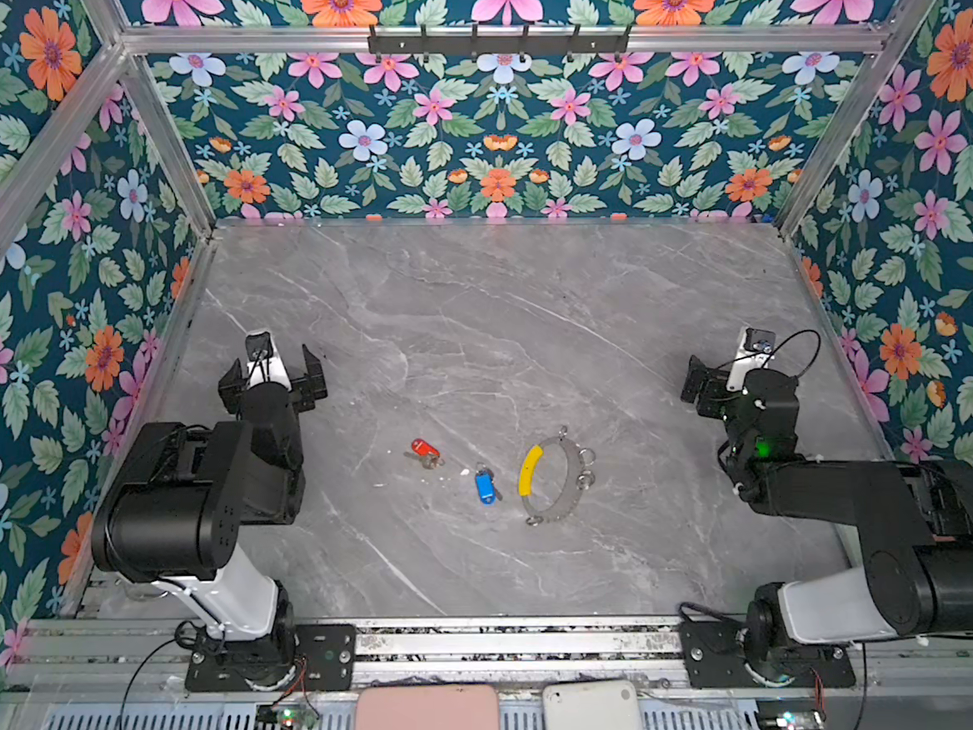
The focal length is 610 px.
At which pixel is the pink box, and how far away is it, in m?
(386, 715), 0.701 m
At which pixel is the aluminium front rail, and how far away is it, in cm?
(80, 659), 76.4 cm
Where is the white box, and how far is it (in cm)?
(597, 713), 70.7 cm
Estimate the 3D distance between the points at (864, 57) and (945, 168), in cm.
23.6
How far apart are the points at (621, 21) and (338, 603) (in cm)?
93.5
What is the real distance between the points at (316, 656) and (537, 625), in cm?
28.0
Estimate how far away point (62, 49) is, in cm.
85.0
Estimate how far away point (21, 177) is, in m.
0.739
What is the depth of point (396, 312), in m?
1.098
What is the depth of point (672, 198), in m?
1.229
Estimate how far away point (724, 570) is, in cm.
82.7
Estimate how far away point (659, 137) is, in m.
1.121
